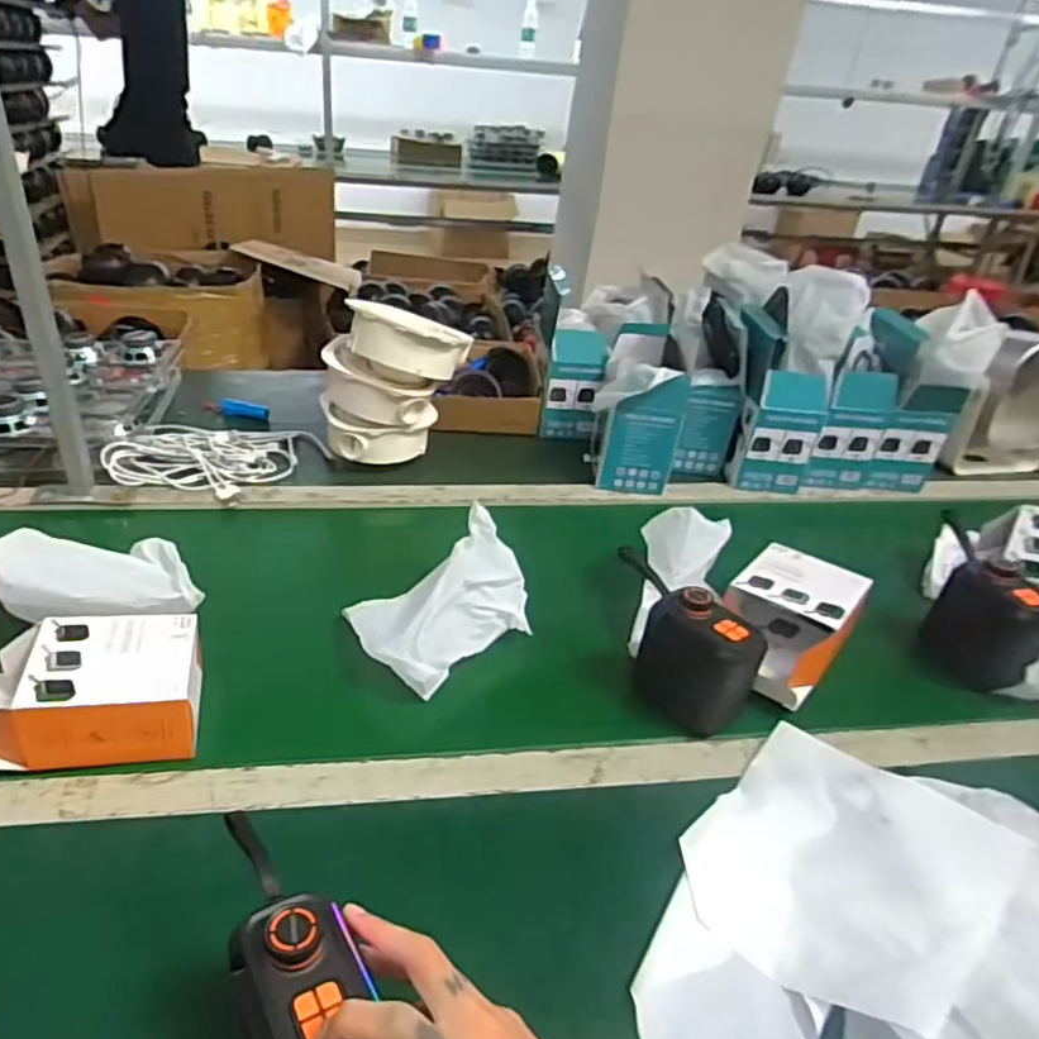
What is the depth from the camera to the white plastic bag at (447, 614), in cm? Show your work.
Edge pixels: (374, 661), (512, 550)
True size across the view ~ 15.6 cm
Size in pixels = sqrt((512 - 374)**2 + (661 - 550)**2) = 177 px
Focal length ~ 730 px
Depth = focal length * true size / size in pixels = 730 * 15.6 / 177 = 64.3 cm
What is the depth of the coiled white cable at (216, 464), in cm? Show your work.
Edge pixels: (98, 457), (297, 467)
True size across the view ~ 24.7 cm
Size in pixels = sqrt((297 - 98)**2 + (467 - 457)**2) = 199 px
Depth = focal length * true size / size in pixels = 730 * 24.7 / 199 = 90.6 cm
